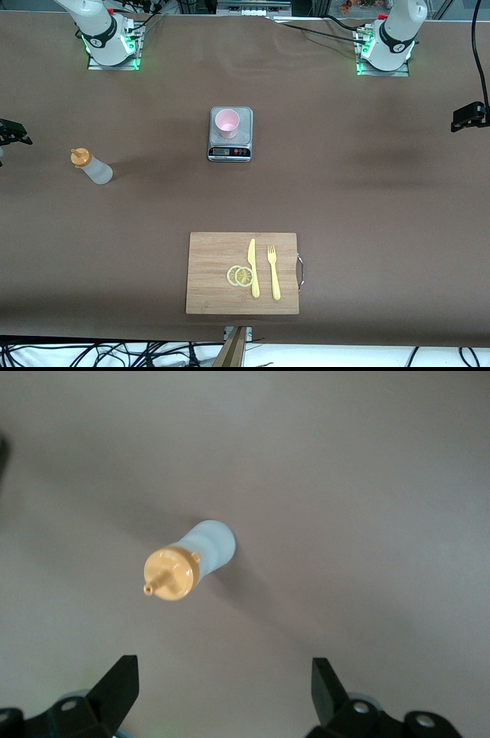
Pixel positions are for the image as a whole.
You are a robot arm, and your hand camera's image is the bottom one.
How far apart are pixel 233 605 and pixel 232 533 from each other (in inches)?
4.37

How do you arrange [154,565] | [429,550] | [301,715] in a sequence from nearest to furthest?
[154,565], [429,550], [301,715]

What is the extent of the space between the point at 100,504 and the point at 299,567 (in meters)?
0.318

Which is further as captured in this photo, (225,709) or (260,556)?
(225,709)

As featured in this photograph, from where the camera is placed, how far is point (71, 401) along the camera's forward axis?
1.394 ft

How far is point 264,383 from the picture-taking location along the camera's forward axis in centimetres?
37.3

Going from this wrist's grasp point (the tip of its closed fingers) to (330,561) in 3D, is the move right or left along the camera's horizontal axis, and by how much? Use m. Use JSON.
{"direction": "right", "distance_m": 0.127}

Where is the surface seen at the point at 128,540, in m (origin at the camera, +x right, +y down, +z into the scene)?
(-0.186, -0.023, 0.462)

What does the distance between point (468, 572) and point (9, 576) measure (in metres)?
0.726

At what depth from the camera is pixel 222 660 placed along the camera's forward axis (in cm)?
48.5

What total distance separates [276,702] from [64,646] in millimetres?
397

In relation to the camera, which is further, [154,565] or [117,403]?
[117,403]

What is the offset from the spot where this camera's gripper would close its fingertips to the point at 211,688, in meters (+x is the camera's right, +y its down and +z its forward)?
(-0.049, 0.166, 0.338)

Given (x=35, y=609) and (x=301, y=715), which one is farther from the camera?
(x=35, y=609)

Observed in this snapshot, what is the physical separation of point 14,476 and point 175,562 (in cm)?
37.9

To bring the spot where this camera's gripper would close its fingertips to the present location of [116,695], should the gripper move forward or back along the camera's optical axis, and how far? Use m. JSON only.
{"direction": "back", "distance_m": 0.039}

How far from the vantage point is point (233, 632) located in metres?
0.468

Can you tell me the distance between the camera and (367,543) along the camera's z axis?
39.8cm

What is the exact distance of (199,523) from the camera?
0.432 m

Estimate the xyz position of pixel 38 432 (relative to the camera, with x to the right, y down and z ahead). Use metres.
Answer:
(-0.316, -0.187, 0.445)

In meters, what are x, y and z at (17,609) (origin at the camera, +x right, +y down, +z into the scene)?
(-0.422, 0.100, 0.539)

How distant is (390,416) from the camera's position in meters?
0.356

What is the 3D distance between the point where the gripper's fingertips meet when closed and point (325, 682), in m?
0.060

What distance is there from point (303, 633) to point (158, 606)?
0.768 feet

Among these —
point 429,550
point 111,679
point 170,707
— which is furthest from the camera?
point 170,707

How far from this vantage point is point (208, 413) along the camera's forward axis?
0.394 metres

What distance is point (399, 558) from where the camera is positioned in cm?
39.5
